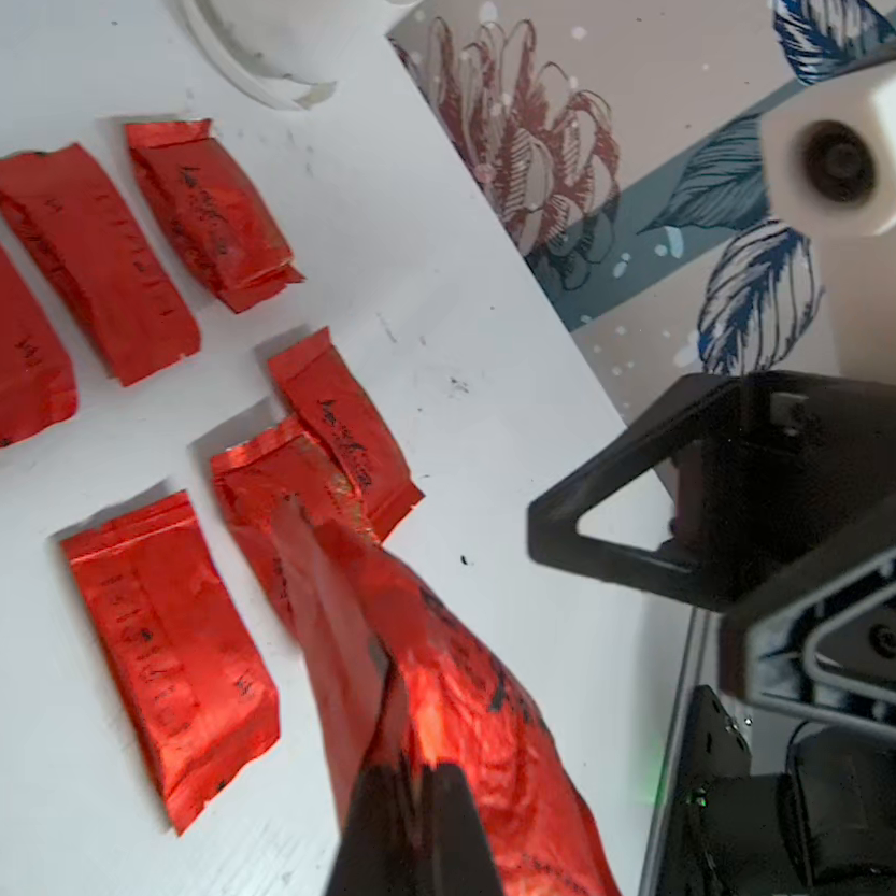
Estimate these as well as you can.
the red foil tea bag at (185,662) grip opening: 51 millimetres.
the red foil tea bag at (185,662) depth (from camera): 273 millimetres.
